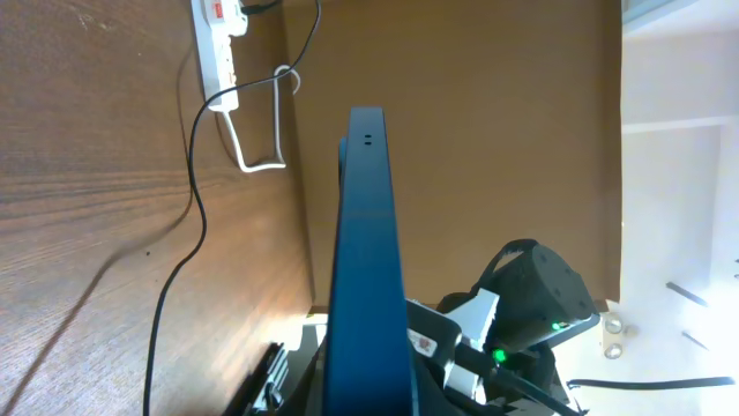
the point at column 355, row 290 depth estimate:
3.3 inches
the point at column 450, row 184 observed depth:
36.5 inches
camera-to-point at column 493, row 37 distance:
34.2 inches
